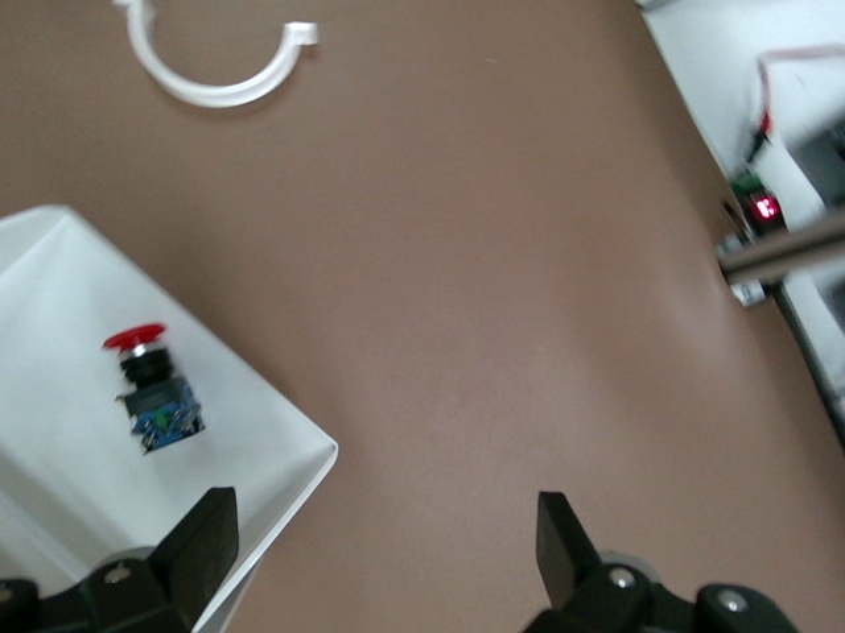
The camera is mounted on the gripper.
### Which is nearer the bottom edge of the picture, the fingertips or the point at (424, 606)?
The point at (424, 606) is closer to the bottom edge than the fingertips.

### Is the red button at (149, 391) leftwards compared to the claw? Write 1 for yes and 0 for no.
1

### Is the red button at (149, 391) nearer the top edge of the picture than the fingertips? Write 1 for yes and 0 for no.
1.

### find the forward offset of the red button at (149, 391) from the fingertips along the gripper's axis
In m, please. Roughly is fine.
0.17 m more.

